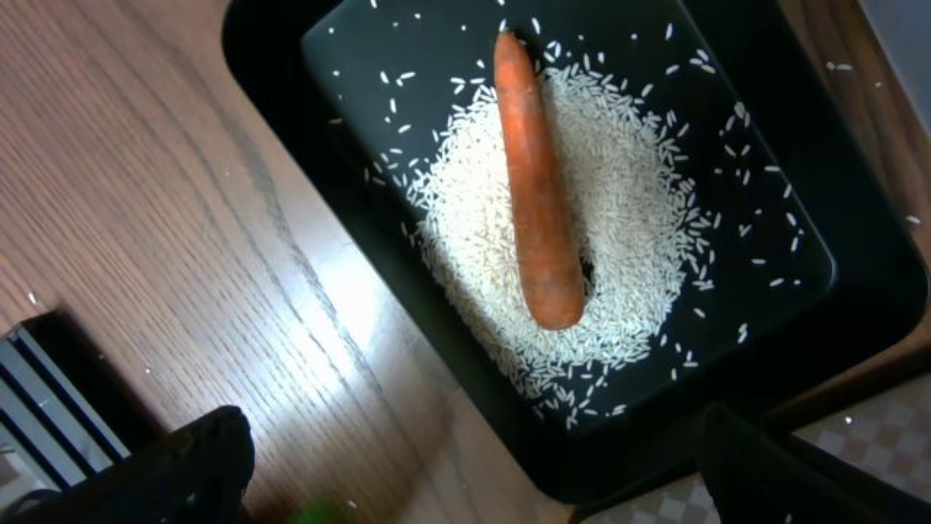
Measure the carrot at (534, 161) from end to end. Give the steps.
Real size: about 12.9 cm
Endpoints: (517, 39), (558, 327)
Size in pixels = sqrt((558 - 517)^2 + (327 - 39)^2) = 291 px
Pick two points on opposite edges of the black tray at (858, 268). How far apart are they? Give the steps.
Real size: about 19.0 cm
Endpoints: (385, 279), (791, 35)
Size in pixels = sqrt((791 - 385)^2 + (279 - 35)^2) = 474 px
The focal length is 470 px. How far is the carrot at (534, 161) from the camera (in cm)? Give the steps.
Distance from the camera = focal length * real size / size in pixels = 470 * 12.9 / 291 = 20.8 cm
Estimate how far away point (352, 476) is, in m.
0.275
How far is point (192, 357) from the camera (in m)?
0.268
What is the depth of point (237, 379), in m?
0.268
